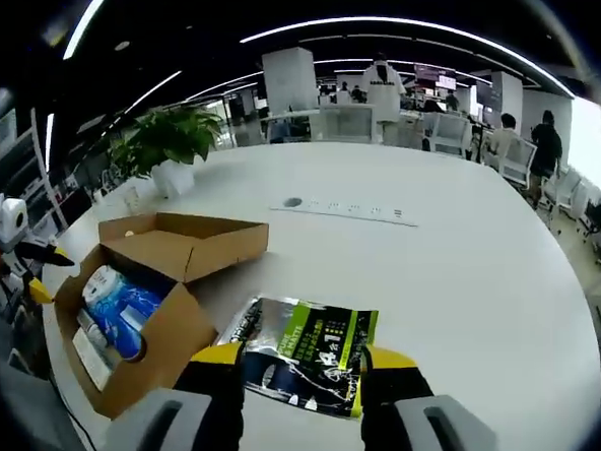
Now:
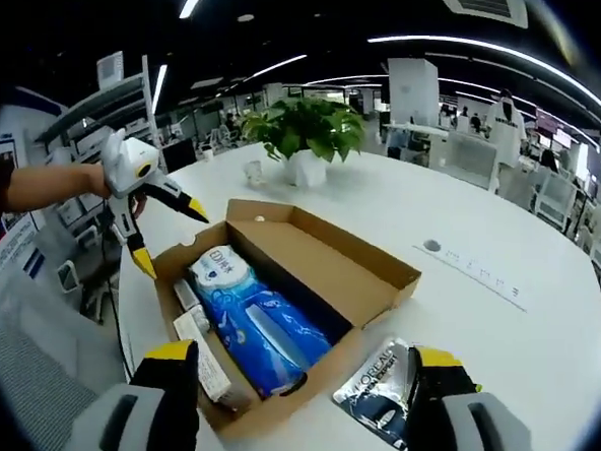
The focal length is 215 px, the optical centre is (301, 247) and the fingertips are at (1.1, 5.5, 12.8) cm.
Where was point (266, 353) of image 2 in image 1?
[129, 336]
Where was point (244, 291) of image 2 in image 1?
[117, 295]
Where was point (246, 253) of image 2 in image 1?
[118, 265]
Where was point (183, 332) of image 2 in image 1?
[78, 346]
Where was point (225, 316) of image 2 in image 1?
[106, 321]
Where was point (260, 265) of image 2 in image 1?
[128, 270]
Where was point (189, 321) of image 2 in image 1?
[81, 335]
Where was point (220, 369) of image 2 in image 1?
[104, 364]
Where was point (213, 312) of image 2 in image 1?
[101, 323]
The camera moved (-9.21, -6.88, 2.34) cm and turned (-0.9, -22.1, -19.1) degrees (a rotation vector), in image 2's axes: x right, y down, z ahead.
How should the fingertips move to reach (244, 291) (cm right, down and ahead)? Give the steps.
Same point in image 1: (117, 295)
Lens distortion: too large to triangulate
Estimated depth ≈ 27.5 cm
Right of the camera ≈ -7.6 cm
Down from the camera ≈ 5.8 cm
From the fingertips = (right, down, depth) − fingertips = (-7.6, 5.8, 27.5) − (1.1, 5.5, 12.8) = (-8.7, 0.3, 14.7) cm
Would the fingertips close on that exact spot? no
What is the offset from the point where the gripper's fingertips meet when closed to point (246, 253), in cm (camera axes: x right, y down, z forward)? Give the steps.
Same point in image 1: (118, 265)
Lens distortion: too large to triangulate
Estimated depth ≈ 32.8 cm
Right of the camera ≈ -8.7 cm
Down from the camera ≈ 0.9 cm
From the fingertips = (right, down, depth) − fingertips = (-8.7, 0.9, 32.8) − (1.1, 5.5, 12.8) = (-9.8, -4.6, 20.0) cm
Would the fingertips close on that exact spot? no
